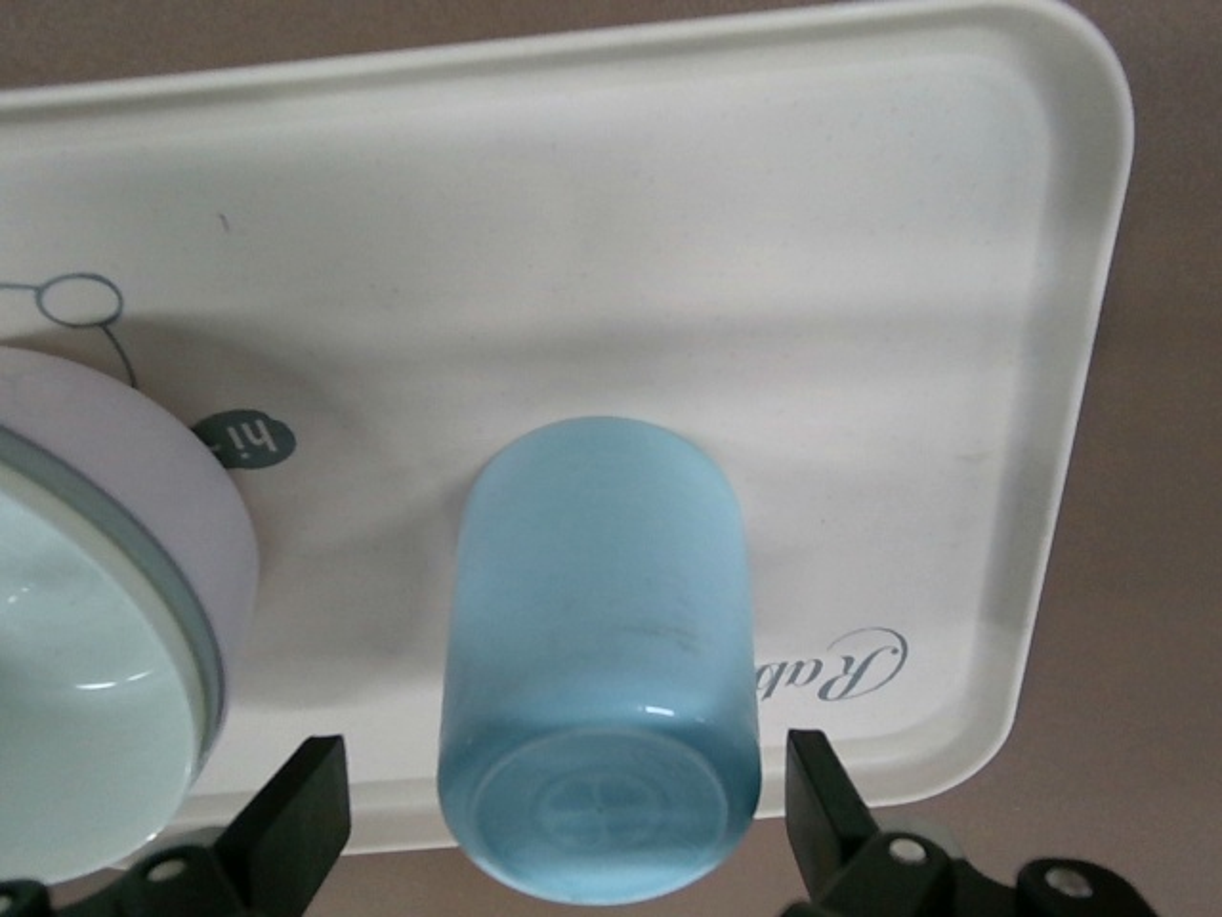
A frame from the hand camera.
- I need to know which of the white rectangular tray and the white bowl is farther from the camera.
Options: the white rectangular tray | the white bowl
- the white rectangular tray
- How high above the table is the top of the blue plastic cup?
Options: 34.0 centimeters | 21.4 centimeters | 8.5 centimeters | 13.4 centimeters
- 8.5 centimeters
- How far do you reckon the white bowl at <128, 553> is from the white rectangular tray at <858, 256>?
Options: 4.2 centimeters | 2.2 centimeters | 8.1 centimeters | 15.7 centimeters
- 15.7 centimeters
